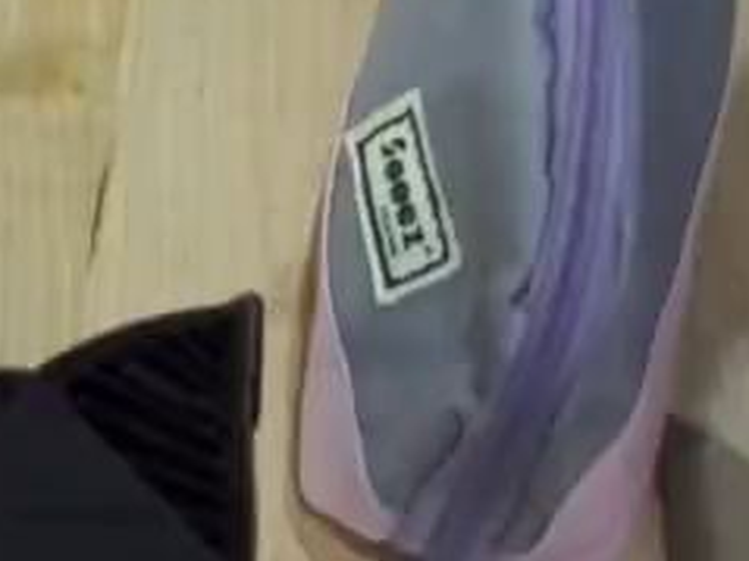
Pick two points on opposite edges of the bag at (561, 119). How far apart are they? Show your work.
Actual size ≈ 6.9 cm
Endpoints: (359, 81), (710, 147)
Size in the image = √((710 − 359)² + (147 − 81)²) = 357 px
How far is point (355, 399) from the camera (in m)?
0.217
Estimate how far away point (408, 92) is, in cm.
22.4
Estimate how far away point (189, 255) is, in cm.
28.1
